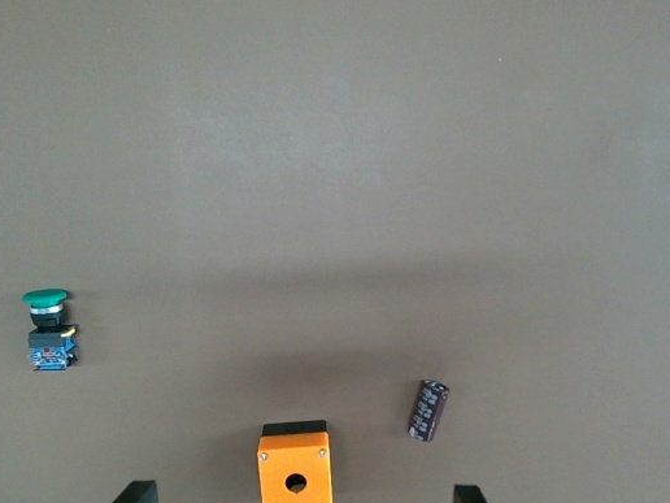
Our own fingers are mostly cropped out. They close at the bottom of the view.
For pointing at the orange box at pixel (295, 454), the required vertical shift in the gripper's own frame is down.
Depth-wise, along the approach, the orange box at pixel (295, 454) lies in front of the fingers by 32.9 centimetres.
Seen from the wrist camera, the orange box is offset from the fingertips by 3.4 centimetres left.
